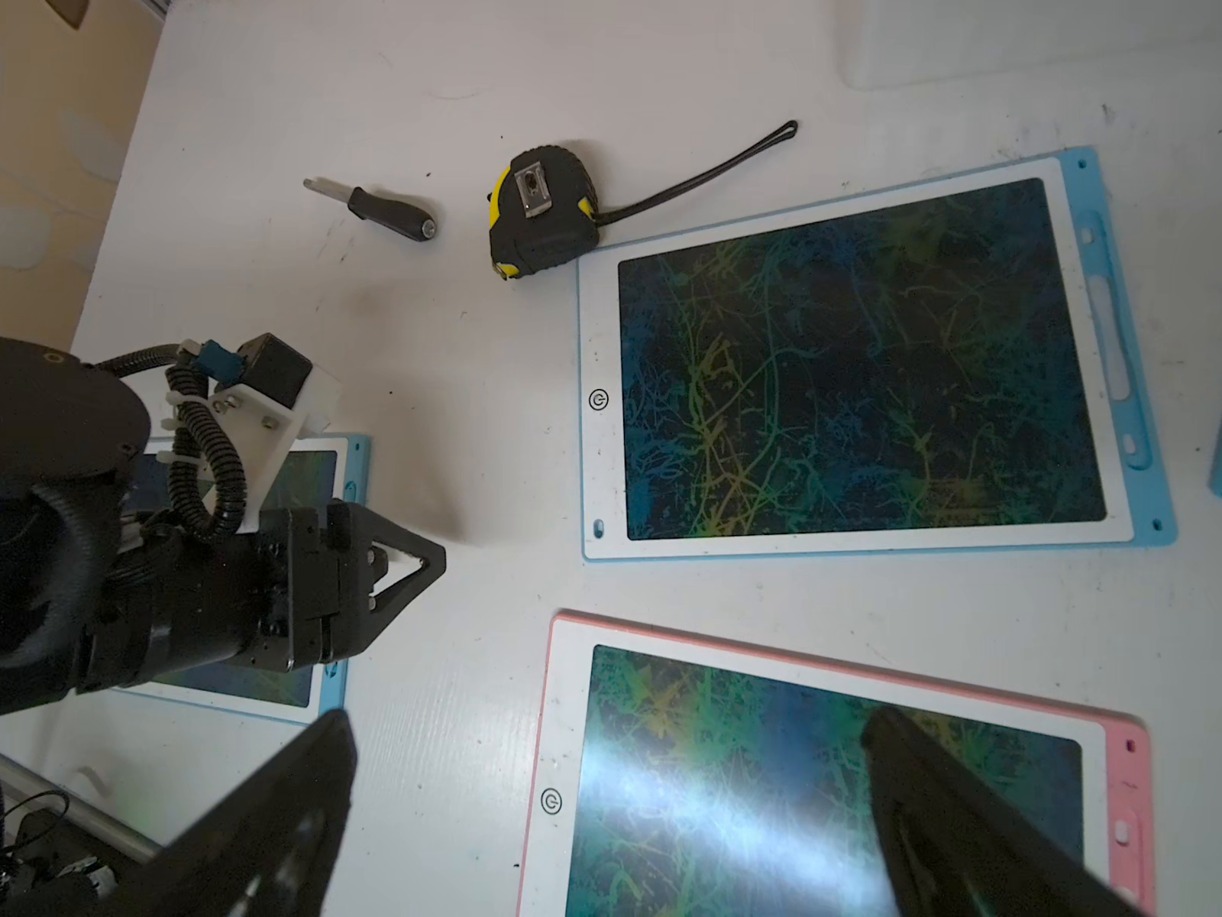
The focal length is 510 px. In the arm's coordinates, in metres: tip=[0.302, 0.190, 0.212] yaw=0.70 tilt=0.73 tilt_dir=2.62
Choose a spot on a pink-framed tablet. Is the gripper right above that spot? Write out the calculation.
Pink-framed tablet: at (696, 804)
Where the gripper would land: (707, 631)
Gap right in the picture ~ -0.007 m
Gap up in the picture ~ -0.080 m
Picture right, in the arm's axes = (cos(yaw), sin(yaw)) = (cos(0.70), sin(0.70)) = (0.765, 0.644)
Picture up, in the arm's axes = (-sin(yaw), cos(yaw)) = (-0.644, 0.765)
Move = gap right * picture right + gap up * picture up = -0.007 * (0.765, 0.644) + (-0.080) * (-0.644, 0.765) = (0.046, -0.066) m
Target = tip + move = (0.302, 0.190) + (0.046, -0.066) = (0.348, 0.124) m
Length of the move = sqrt(0.046**2 + (-0.066)**2) = 0.080 m
Lined up (within 0.02 m)? 0.080 >= 0.02, so no
